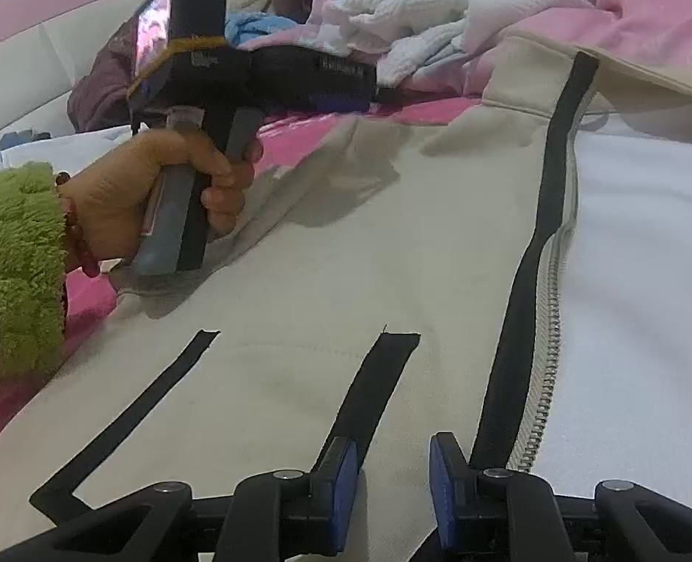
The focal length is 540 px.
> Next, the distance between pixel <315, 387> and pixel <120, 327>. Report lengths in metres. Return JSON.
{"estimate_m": 0.166}
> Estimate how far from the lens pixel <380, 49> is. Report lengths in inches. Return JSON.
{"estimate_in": 24.8}
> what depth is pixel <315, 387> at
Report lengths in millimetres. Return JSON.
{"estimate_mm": 180}
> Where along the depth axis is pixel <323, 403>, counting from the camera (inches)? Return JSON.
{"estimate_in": 6.8}
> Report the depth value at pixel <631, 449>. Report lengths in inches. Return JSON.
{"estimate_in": 4.7}
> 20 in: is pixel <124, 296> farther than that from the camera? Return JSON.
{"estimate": false}
